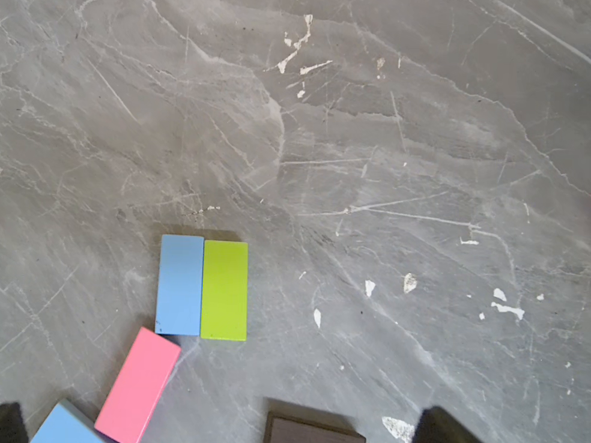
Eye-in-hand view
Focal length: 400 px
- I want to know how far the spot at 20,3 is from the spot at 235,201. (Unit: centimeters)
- My estimate is 23.5 centimeters.
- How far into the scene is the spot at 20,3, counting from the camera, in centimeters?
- I'd say 28.3 centimeters.
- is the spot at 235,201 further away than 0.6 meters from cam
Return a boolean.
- false
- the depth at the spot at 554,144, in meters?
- It's about 0.377 meters away.
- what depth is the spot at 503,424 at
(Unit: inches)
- 12.2 inches or so.
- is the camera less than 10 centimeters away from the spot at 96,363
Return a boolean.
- false
